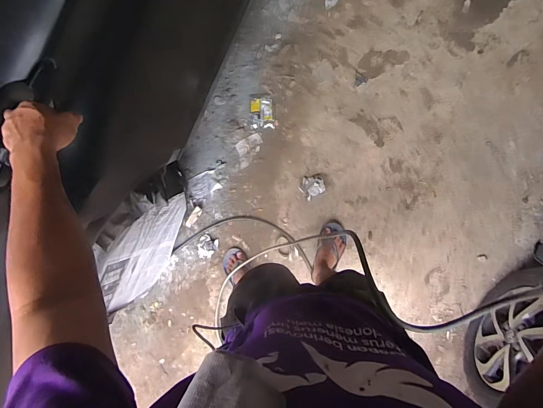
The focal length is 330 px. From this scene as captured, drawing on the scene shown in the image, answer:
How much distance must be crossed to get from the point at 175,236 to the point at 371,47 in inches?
49.32

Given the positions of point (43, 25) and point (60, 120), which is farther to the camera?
point (43, 25)

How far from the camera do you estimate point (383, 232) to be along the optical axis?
4.875 ft

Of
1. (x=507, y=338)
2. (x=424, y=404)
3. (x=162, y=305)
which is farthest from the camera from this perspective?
(x=162, y=305)

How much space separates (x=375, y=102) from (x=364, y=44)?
265mm

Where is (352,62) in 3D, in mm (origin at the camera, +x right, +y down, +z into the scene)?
(364, -638, 1475)

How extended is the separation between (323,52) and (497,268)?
3.960 ft

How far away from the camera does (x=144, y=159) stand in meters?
1.03

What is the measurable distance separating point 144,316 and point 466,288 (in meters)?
1.55

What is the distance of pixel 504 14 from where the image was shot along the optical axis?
4.660 feet

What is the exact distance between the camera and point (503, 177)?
4.671 feet

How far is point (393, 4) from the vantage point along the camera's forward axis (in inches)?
58.16

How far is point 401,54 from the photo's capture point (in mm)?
1450

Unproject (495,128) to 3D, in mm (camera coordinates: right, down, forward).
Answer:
(982, -332, 1435)

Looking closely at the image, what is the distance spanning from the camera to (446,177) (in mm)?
1442

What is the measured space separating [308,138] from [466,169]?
0.71 meters

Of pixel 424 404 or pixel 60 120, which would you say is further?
pixel 60 120

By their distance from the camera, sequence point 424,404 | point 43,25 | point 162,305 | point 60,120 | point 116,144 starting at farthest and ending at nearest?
point 162,305 → point 116,144 → point 43,25 → point 60,120 → point 424,404

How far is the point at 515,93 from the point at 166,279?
1.83 meters

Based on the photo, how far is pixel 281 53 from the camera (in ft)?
5.07

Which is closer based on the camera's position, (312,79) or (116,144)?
(116,144)

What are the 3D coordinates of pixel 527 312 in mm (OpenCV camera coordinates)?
(882, 373, 1129)

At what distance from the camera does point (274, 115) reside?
1.54m
